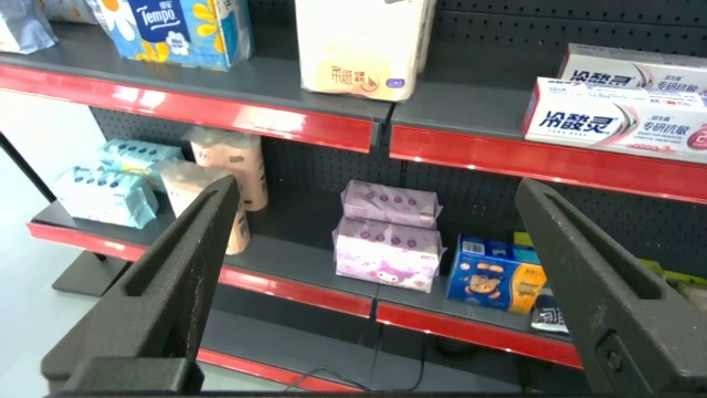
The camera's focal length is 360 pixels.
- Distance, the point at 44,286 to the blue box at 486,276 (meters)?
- Approximately 1.422 meters.
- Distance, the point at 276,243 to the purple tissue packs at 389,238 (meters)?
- Approximately 0.261 meters.
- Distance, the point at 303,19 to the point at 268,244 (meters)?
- Approximately 0.493 meters.
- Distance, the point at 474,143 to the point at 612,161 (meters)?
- Approximately 0.151 meters.
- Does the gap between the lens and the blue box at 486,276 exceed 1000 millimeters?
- Nope.
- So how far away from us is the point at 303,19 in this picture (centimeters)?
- Approximately 43.6 centimeters.
